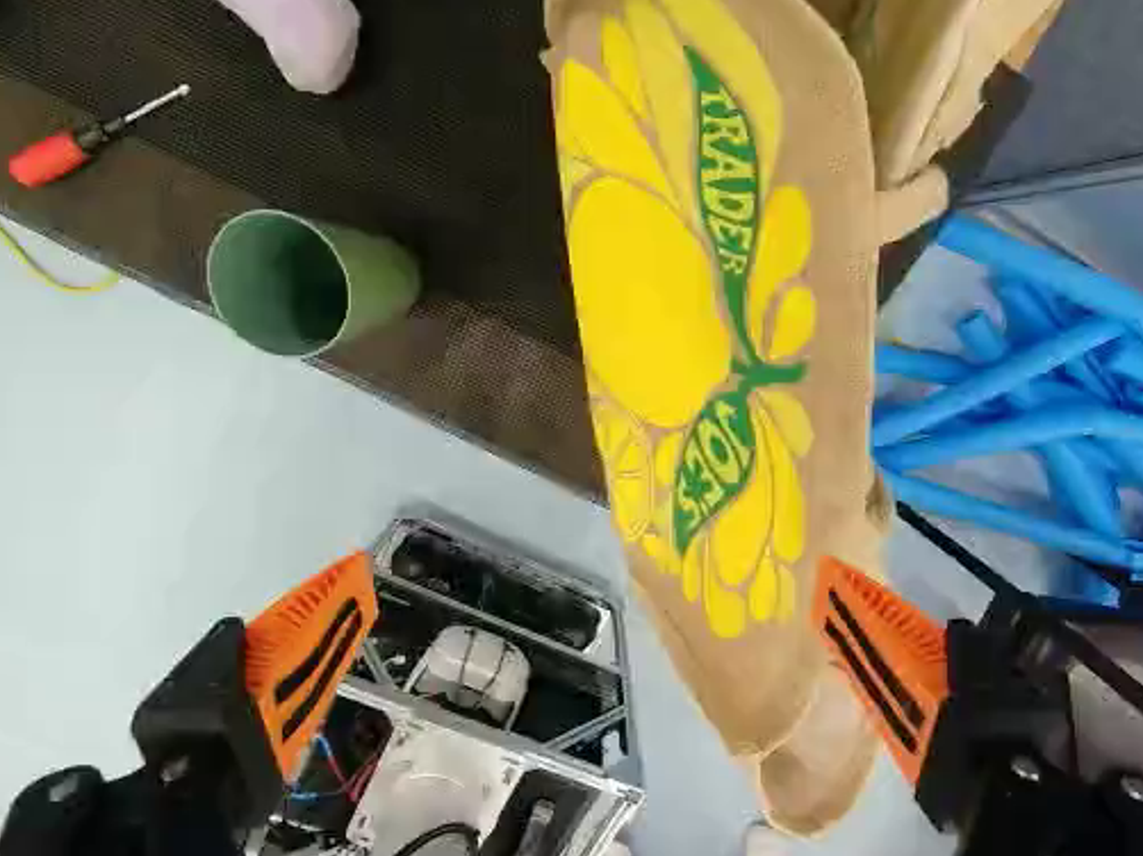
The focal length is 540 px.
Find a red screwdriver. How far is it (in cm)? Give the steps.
Pixel: (55, 155)
Edge pixels: (14, 177), (187, 90)
Apparent span = √((187 - 14)² + (177 - 90)²) = 194 px
Real span ≈ 16.4 cm
Distance = focal length × real span / apparent span = 540 × 16.4 / 194 = 45.6 cm
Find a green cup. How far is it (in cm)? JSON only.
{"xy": [303, 285], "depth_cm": 41.4}
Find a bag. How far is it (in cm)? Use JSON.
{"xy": [768, 64], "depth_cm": 20.9}
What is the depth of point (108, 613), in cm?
132.8
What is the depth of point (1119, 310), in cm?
91.1
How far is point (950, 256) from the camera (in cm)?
106.8
